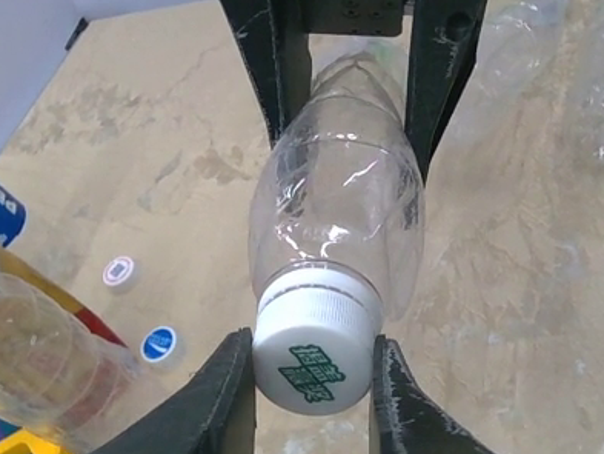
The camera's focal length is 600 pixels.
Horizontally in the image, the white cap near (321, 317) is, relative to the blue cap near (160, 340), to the right.
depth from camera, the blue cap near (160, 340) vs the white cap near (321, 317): farther
